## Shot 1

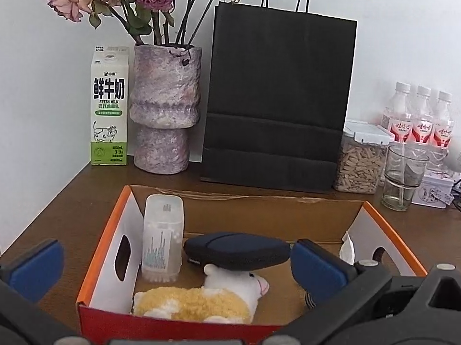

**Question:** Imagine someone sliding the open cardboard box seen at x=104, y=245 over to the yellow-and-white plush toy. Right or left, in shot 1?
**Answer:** Right.

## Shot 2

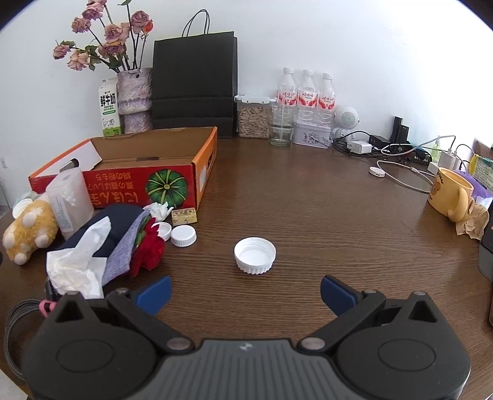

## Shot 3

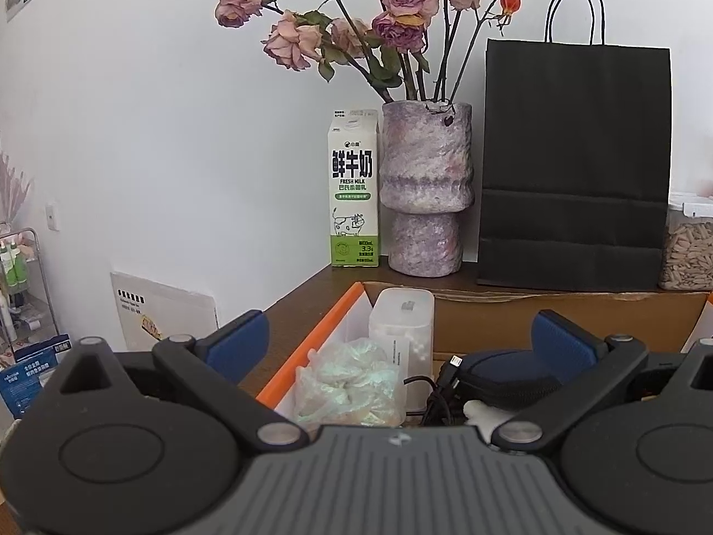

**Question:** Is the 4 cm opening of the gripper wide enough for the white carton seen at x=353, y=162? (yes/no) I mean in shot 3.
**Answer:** No.

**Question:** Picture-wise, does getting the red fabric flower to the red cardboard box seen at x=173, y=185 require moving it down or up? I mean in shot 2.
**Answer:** Up.

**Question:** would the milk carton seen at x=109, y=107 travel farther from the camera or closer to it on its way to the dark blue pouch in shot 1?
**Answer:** Closer.

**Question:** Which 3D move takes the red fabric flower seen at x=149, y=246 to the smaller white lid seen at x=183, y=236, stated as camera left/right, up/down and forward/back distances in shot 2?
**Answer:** 1.7 cm to the right, 0.6 cm up, 5.8 cm forward.

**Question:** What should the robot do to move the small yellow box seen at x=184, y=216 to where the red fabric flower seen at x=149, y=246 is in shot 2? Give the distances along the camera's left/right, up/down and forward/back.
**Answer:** 1.0 cm to the left, 3.0 cm down, 8.7 cm back.

